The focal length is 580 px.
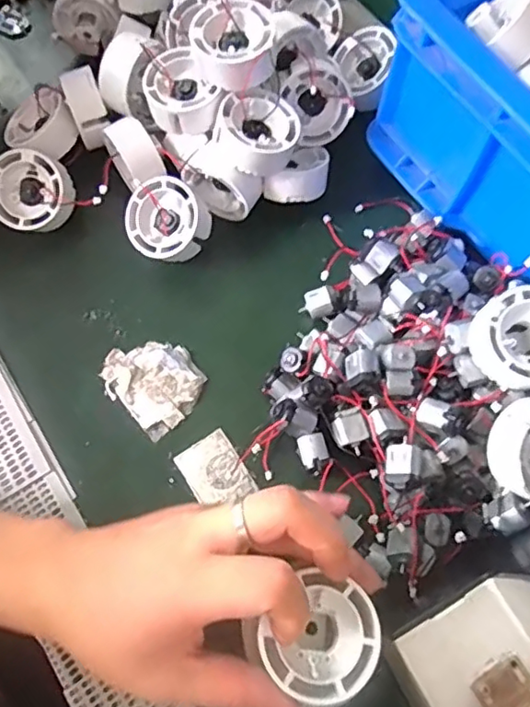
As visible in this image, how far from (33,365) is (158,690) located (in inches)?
9.02

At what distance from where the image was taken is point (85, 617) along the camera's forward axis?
248 millimetres

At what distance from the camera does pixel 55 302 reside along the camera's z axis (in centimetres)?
41.5

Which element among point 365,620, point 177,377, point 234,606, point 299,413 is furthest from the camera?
point 177,377

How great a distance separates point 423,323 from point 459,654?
7.10 inches

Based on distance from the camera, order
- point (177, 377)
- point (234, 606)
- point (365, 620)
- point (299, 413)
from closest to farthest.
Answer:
point (234, 606)
point (365, 620)
point (299, 413)
point (177, 377)

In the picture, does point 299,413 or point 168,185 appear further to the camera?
point 168,185

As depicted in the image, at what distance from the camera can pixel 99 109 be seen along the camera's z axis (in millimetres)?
413

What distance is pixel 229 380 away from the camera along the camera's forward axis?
0.388m

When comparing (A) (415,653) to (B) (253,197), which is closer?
(A) (415,653)

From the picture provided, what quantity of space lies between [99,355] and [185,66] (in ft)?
0.679

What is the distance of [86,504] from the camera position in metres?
0.358

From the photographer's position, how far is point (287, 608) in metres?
0.231

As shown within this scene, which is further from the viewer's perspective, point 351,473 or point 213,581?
point 351,473

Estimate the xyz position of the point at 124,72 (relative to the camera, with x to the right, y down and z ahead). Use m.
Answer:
(-0.096, -0.192, 0.389)

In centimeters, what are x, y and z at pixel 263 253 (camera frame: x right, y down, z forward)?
(-0.1, -7.4, 42.6)

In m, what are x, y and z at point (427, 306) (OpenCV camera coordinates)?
(0.101, -0.030, 0.359)

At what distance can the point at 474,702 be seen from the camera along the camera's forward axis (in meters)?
0.256

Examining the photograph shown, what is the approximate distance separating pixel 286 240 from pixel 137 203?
0.111 metres

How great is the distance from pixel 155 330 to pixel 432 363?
18.7cm

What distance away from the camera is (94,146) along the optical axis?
1.417 ft

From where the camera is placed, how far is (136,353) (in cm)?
39.2

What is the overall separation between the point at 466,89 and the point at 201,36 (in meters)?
0.168
